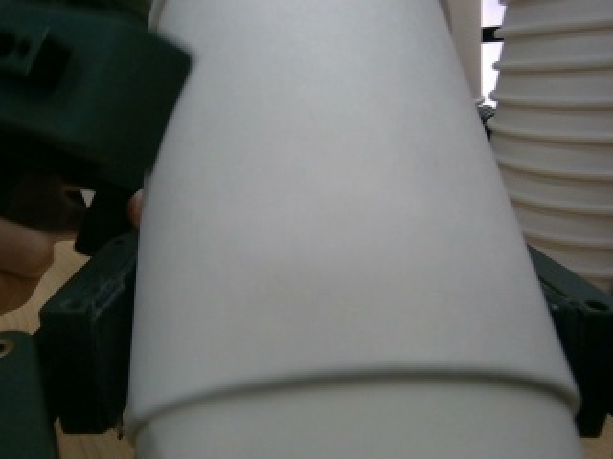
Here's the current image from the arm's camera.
(1) which is deeper pixel (546, 46) or pixel (200, 113)
Solution: Pixel (546, 46)
(2) which is deeper pixel (45, 262) or pixel (62, 347)
Solution: Pixel (45, 262)
(3) which is deeper pixel (171, 132) or pixel (460, 431)
Solution: Pixel (171, 132)
(4) How far from the camera would you say pixel (278, 39) is? Report lengths in cm.
Solution: 6.4 centimetres
(5) What's the straight distance from pixel (200, 113) over to pixel (45, 262)? Report lengths in cm.
Solution: 10.7 centimetres
(6) How far would I have to move to get from pixel (460, 431) to pixel (546, 46) in a straight line? Report lengths in cm.
Solution: 18.0 centimetres
